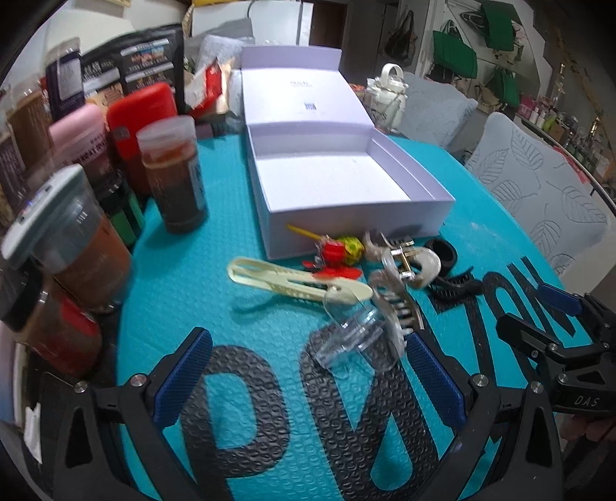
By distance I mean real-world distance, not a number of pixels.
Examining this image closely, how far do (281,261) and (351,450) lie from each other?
17.5 centimetres

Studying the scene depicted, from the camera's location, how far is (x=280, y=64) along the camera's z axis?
381mm

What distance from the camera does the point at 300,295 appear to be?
191 millimetres

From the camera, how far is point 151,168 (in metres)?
0.171

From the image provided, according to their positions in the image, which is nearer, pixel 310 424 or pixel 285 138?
pixel 310 424

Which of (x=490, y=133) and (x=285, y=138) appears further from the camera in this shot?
(x=490, y=133)

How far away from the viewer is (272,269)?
0.607 feet

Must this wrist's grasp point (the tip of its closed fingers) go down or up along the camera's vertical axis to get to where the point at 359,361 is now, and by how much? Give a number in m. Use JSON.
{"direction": "down", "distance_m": 0.044}

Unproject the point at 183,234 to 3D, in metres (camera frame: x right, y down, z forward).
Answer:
(-0.136, -0.030, 0.237)

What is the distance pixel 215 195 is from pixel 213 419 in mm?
256

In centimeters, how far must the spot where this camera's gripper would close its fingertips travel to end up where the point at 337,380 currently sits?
6.5

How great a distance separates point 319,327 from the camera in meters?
0.186

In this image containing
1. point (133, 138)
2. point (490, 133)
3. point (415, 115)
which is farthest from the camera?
point (415, 115)

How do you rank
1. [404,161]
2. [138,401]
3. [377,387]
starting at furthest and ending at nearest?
[404,161], [377,387], [138,401]

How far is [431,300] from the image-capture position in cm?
21.0

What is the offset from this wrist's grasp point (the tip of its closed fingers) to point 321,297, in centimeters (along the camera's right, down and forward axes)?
(1.2, -0.6, 5.5)

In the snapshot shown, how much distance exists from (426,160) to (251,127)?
1.161 feet

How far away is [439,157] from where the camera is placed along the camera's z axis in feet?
1.448

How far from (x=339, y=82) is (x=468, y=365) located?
0.533 meters

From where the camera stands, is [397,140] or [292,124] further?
[397,140]

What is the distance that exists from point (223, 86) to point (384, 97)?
39.2 cm

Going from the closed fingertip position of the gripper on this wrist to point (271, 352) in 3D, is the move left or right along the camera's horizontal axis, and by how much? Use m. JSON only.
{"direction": "left", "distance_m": 0.027}

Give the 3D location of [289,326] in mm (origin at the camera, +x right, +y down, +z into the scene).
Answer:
(-14, 53, 184)

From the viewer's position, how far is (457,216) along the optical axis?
31.2cm

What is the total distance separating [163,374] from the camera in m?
0.067

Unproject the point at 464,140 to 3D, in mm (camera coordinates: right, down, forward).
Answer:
(1438, -1097, 1596)

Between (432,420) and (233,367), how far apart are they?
16.4 cm
